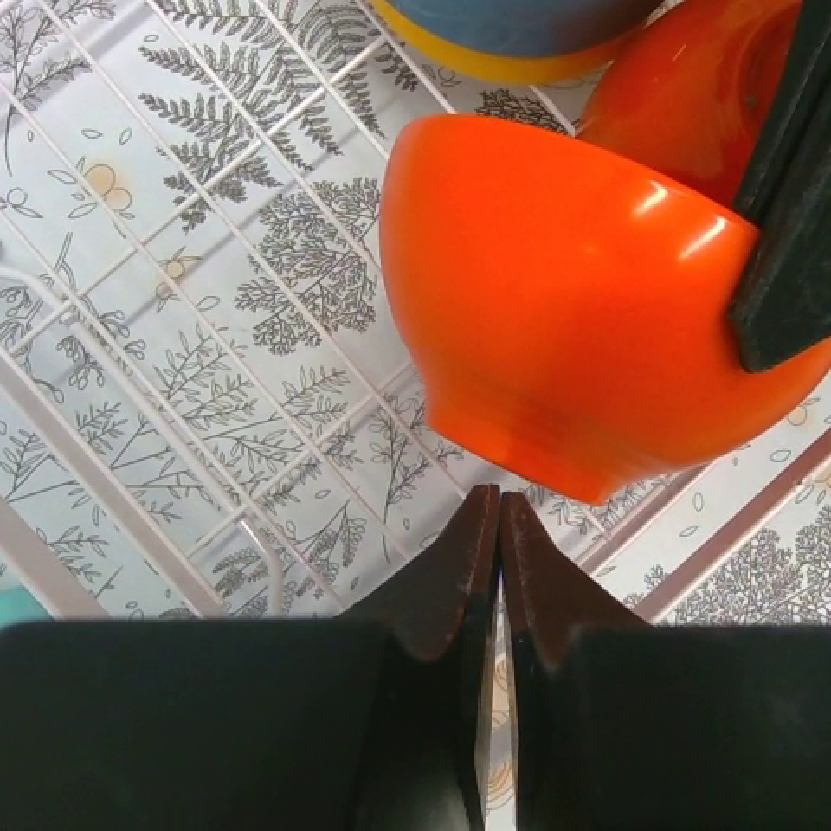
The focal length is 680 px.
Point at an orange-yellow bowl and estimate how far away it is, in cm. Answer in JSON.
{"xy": [560, 277], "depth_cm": 11.5}
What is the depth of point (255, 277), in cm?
25.7
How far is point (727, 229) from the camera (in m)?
0.109
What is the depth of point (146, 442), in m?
0.254
